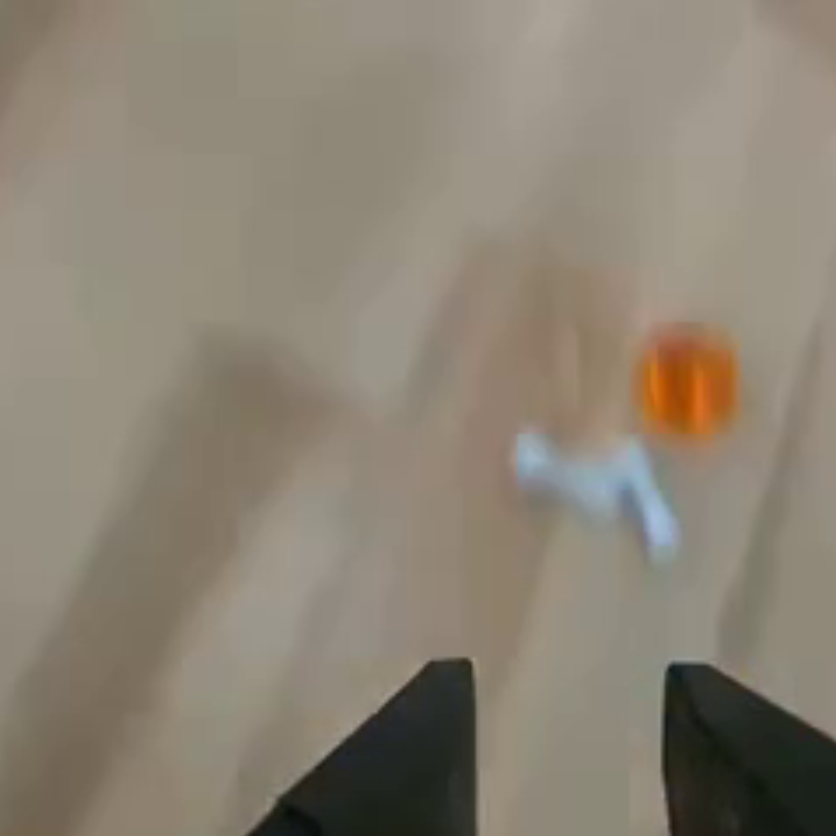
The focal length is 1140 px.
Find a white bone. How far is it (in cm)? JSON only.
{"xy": [596, 484], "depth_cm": 25.0}
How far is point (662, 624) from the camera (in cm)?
25.0
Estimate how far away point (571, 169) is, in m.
0.263
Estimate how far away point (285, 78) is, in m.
0.246
